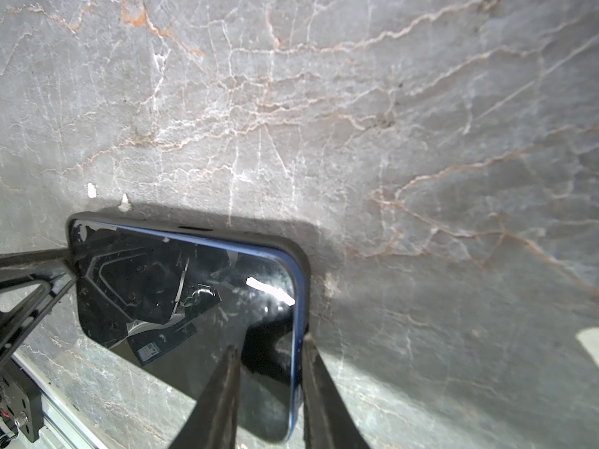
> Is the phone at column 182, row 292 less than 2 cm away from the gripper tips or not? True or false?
false
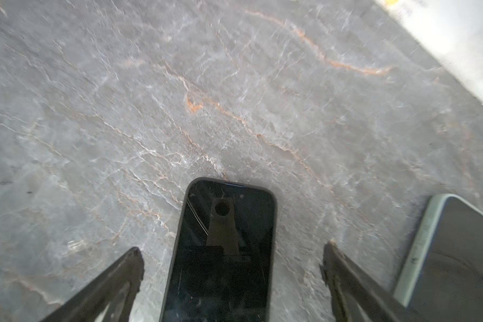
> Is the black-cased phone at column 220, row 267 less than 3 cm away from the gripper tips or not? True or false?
false
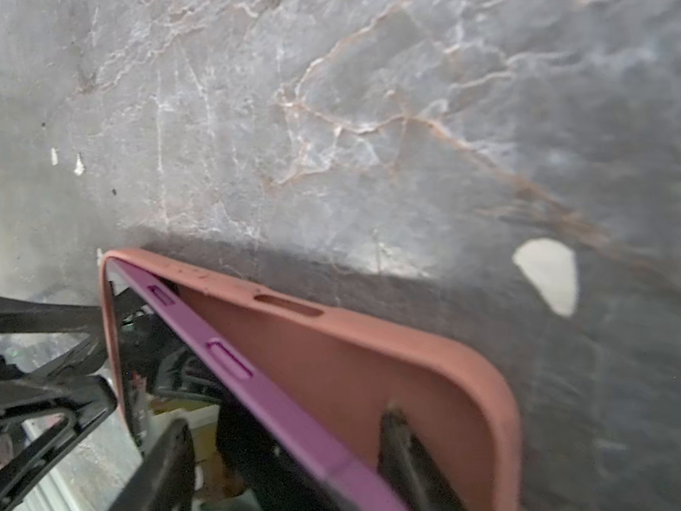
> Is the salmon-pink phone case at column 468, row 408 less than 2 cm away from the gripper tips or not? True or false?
false
